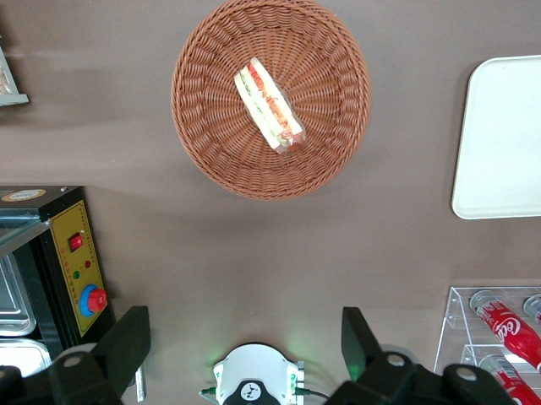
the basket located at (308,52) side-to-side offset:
Right: 7 cm
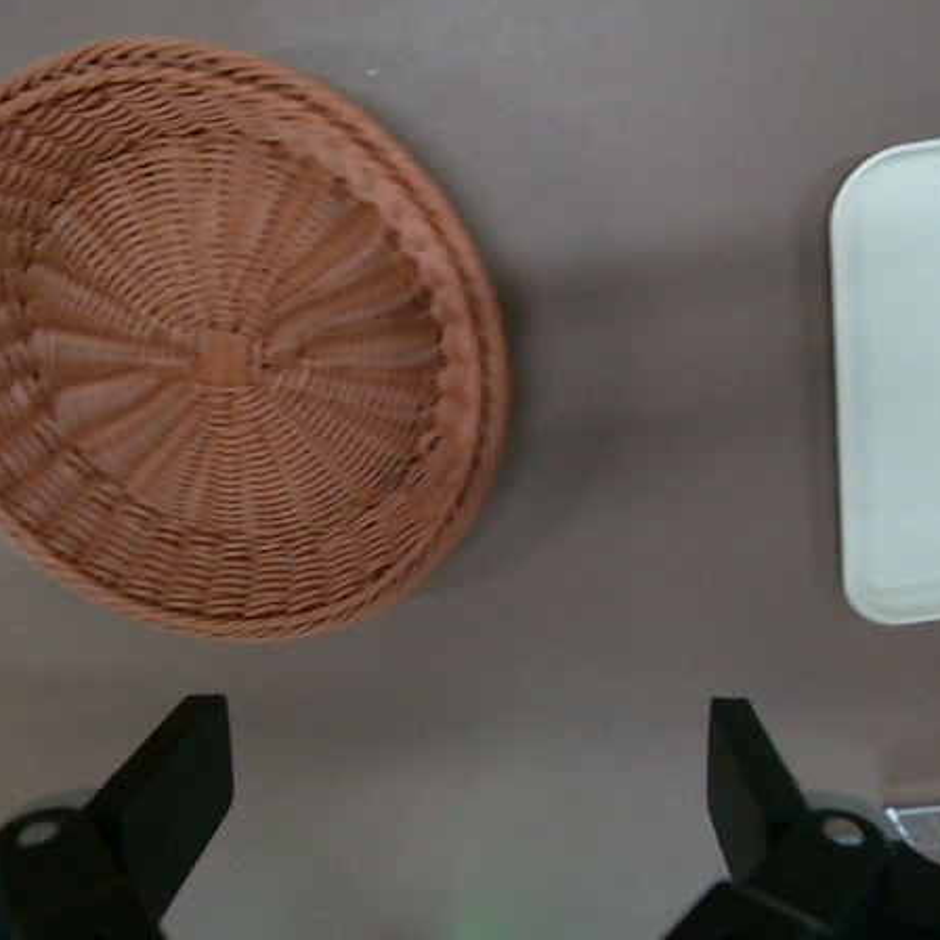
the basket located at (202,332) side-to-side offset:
Left: 16 cm
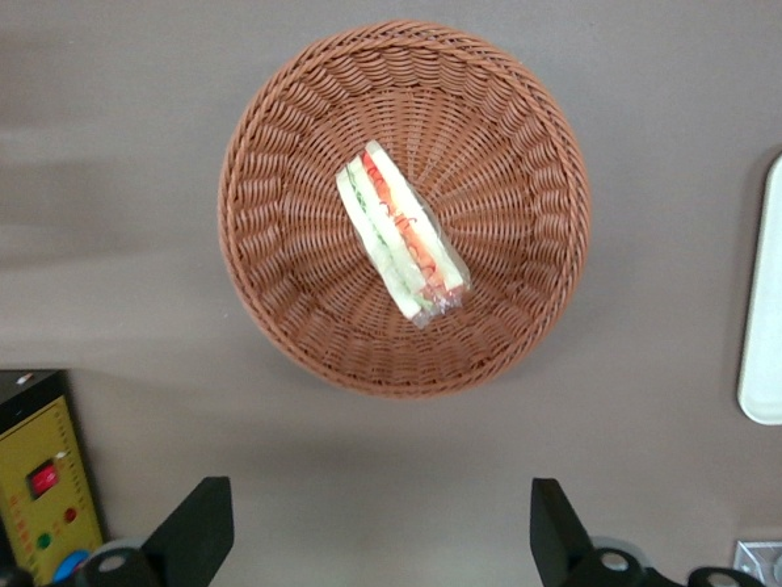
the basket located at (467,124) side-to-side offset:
Right: 5 cm
